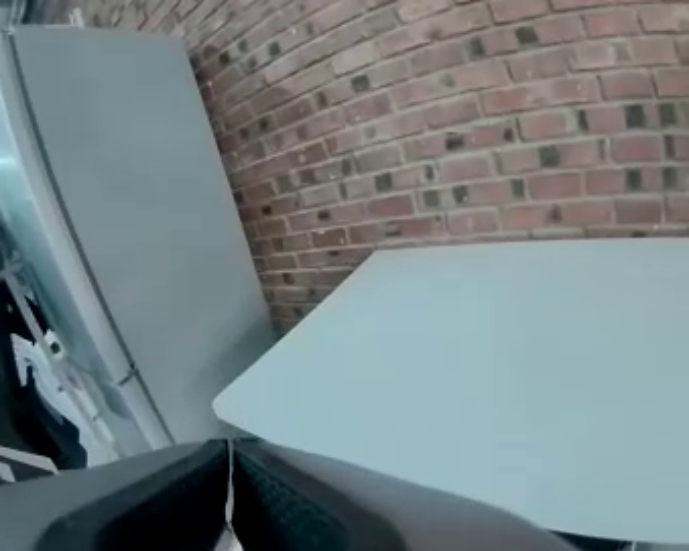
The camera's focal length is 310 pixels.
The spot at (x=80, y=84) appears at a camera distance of 42.3cm.
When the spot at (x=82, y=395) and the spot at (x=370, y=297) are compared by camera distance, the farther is the spot at (x=82, y=395).
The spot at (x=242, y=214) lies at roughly 94.8cm from the camera.
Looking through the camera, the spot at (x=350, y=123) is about 71.7cm away.
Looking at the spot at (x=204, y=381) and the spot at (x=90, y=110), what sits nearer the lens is the spot at (x=90, y=110).
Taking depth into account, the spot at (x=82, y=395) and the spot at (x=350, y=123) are 123.8cm apart.
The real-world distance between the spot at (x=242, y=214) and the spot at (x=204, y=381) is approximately 53.8cm.
